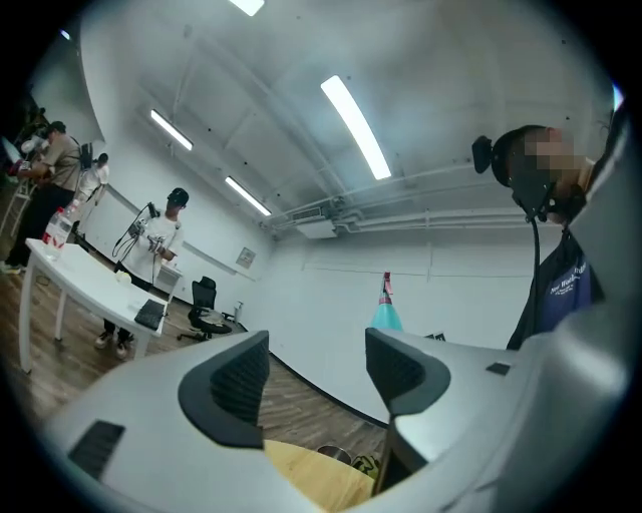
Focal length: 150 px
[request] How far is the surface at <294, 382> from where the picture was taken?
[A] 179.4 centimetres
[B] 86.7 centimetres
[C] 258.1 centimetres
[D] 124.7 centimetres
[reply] [C]
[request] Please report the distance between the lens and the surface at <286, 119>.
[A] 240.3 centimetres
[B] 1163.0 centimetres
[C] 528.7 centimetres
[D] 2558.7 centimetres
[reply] [A]
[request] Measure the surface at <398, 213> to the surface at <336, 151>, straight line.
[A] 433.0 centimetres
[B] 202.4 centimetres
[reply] [B]
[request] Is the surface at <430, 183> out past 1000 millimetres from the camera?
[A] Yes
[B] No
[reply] [A]
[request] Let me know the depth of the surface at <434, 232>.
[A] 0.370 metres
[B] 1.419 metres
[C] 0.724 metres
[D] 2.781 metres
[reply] [D]
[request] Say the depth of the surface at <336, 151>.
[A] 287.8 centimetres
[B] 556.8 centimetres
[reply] [A]
